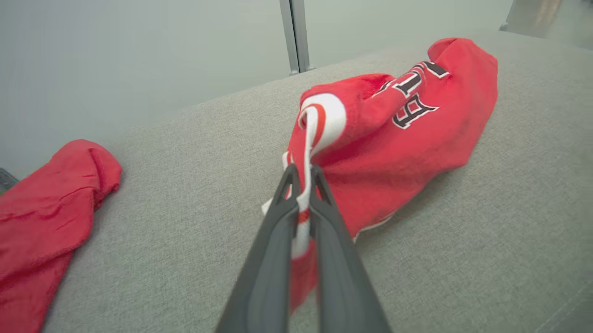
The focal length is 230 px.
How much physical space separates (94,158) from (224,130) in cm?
15.4

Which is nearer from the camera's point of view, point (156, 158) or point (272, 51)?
point (156, 158)

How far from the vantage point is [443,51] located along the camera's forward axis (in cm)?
28.1

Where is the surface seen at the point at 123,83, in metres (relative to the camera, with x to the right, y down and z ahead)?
(-0.500, -0.222, 0.637)

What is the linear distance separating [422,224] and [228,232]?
16.8 centimetres

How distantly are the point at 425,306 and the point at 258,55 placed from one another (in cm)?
76.7

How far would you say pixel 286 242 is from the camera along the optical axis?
2.73 inches

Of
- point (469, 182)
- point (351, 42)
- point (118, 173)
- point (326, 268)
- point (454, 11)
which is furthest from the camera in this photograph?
point (454, 11)

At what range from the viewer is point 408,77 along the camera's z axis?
0.583 ft

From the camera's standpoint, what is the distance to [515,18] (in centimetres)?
106.1

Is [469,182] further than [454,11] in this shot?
No

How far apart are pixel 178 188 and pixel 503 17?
1.567m

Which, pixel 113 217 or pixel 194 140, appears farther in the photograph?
pixel 194 140

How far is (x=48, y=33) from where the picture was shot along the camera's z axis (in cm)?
51.1

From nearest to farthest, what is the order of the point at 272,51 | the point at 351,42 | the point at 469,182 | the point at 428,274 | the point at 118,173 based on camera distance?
the point at 428,274 < the point at 469,182 < the point at 118,173 < the point at 272,51 < the point at 351,42

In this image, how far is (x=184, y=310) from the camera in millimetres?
162

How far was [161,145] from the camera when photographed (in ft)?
1.032

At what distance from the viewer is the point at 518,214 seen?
18.8 cm

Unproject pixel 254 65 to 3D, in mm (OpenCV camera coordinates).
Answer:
(-139, -316, 752)

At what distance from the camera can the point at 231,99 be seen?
40.5 cm

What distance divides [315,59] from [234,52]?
288 mm

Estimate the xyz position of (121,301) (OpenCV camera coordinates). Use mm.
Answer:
(-137, 112, 170)

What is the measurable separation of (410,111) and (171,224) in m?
0.237
